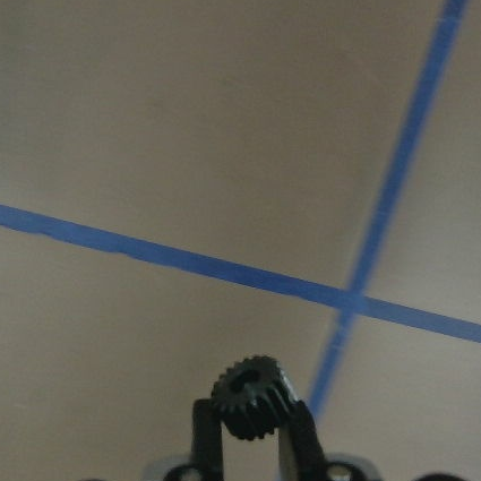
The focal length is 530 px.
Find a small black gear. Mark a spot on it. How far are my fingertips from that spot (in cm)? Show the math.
Where the fingertips would meet: pixel (249, 432), depth ≈ 16.0 cm
Small black gear: pixel (255, 401), depth ≈ 14.5 cm
Forward = object depth − fingertip depth = 14.5 − 16.0 = -1.5 cm
Right of the fingertips ≈ 0.1 cm
Down from the fingertips ≈ -1.4 cm
Straight-line distance = √(forward² + right² + down²) = √((-1.5)² + 0.1² + (-1.4)²) = 2.1 cm
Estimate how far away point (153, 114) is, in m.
0.230
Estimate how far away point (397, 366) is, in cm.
28.2
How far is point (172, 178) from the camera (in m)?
0.239
